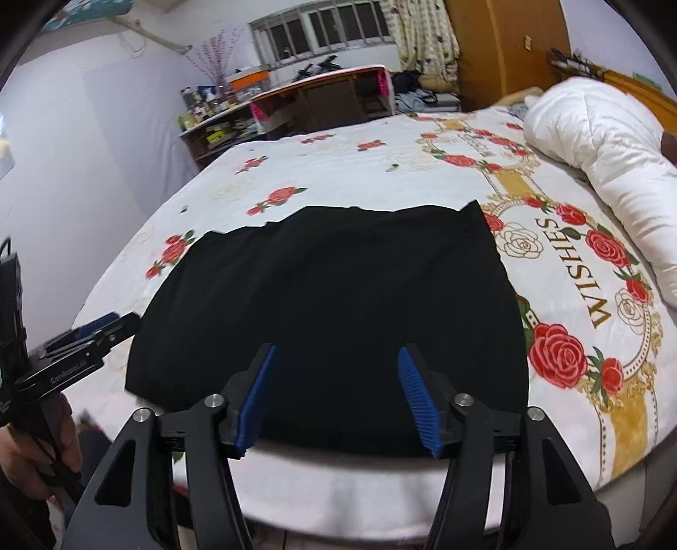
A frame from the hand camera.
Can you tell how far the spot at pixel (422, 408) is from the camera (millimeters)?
approximately 82mm

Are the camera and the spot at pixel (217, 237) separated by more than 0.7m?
no

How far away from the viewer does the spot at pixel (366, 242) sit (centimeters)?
approximately 29cm

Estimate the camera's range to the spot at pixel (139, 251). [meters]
approximately 0.61m

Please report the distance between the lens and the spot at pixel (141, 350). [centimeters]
approximately 30cm

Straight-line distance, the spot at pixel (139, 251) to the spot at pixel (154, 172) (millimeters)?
approximately 1187mm

